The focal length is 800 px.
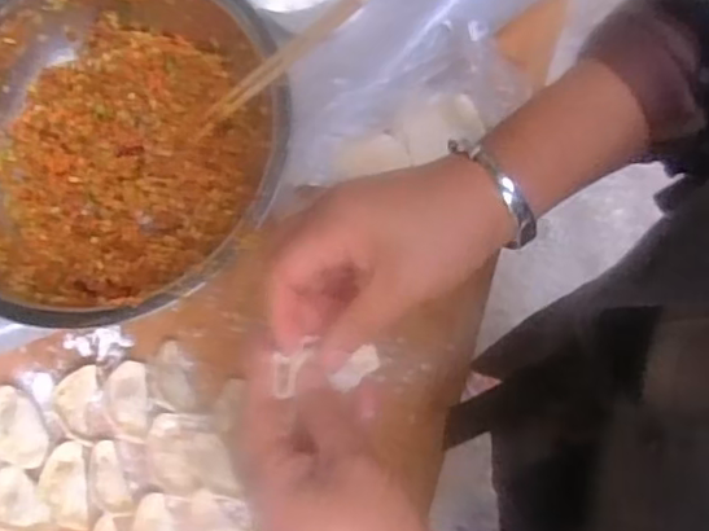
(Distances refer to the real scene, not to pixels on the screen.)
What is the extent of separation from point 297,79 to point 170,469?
0.986 ft

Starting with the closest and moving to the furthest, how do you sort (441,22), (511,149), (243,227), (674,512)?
(674,512)
(511,149)
(243,227)
(441,22)

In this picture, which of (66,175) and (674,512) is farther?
(66,175)

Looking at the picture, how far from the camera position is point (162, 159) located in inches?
24.29

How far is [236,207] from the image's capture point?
0.589 meters

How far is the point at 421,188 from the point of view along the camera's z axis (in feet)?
1.250

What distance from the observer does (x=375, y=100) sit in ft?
1.930

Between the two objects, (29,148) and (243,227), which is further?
(29,148)

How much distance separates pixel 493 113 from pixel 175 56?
0.252 meters

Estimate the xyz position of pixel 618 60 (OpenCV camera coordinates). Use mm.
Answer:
(122, -95, 379)

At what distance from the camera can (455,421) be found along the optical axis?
529 mm

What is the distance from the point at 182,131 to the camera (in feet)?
2.021

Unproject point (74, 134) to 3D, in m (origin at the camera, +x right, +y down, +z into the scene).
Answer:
(-0.223, -0.105, 0.623)

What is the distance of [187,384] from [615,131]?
352mm

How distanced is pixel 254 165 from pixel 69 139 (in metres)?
0.155

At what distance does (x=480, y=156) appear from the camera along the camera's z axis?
0.384 meters

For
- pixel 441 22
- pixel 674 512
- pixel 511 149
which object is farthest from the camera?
pixel 441 22

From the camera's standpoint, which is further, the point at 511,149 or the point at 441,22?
the point at 441,22

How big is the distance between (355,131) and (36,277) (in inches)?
10.20

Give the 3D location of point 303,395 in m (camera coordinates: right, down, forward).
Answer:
(-0.025, 0.064, 0.398)

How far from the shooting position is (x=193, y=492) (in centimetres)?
56.1

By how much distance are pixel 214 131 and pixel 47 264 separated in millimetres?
163

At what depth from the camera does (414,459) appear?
1.895ft
